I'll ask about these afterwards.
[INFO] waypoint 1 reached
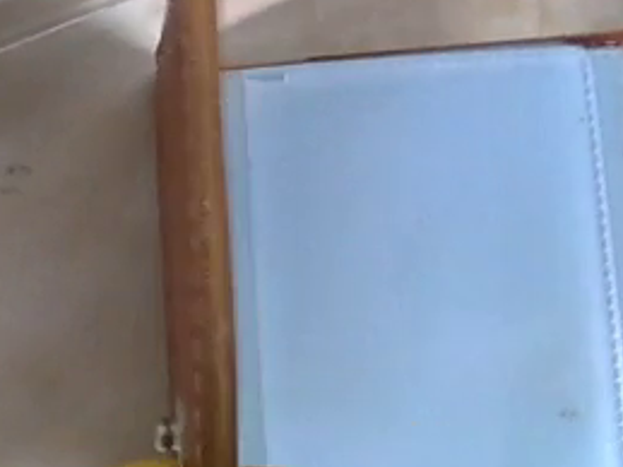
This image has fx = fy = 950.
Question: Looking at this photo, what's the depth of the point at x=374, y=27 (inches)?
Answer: 7.1 in

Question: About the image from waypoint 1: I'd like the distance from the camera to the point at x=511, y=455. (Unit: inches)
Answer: 5.9 in

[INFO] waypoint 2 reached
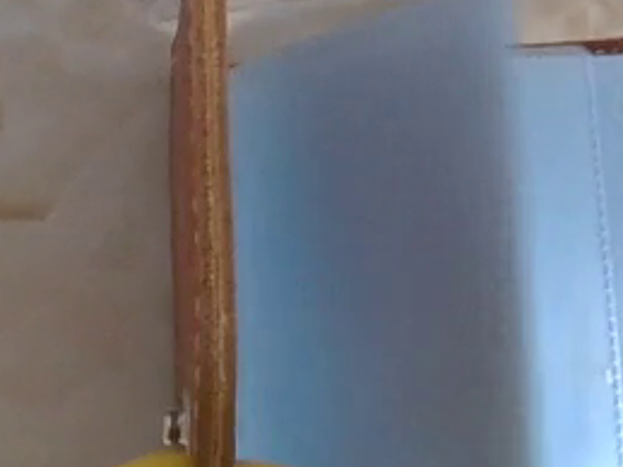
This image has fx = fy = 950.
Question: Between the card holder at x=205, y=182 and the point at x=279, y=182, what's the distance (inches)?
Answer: 2.5 in

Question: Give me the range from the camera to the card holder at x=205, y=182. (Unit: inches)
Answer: 3.2 in

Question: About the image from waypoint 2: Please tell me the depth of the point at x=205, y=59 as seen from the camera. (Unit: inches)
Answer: 3.2 in

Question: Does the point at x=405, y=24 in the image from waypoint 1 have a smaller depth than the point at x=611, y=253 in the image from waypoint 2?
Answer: No

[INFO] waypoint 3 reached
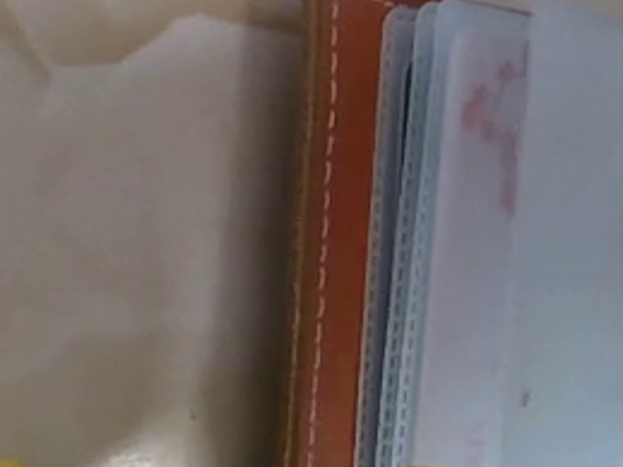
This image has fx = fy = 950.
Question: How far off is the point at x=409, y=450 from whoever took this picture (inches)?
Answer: 4.6 in

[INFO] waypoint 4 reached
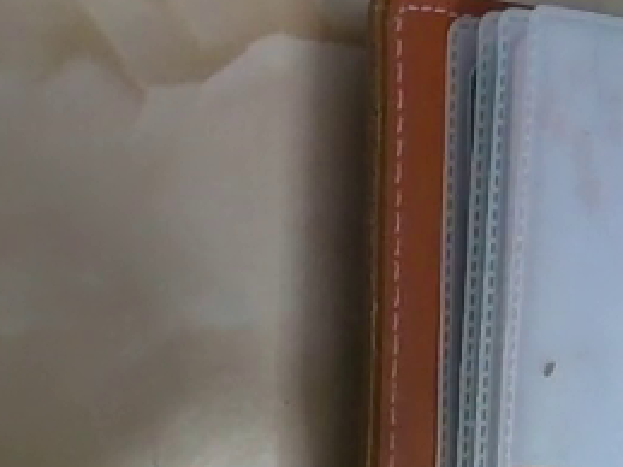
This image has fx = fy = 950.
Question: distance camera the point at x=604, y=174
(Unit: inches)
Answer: 5.2 in

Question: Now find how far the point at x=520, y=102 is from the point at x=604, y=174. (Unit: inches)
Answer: 0.8 in

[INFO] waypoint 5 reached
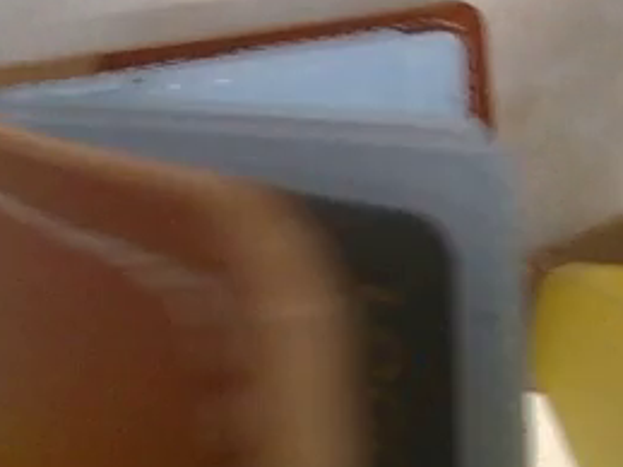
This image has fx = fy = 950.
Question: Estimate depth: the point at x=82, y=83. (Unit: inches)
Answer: 4.3 in

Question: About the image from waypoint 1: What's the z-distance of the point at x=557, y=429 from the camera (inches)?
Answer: 5.9 in

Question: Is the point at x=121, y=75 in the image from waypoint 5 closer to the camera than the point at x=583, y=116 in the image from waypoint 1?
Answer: Yes

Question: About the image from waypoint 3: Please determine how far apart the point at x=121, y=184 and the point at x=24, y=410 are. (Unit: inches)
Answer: 1.0 in

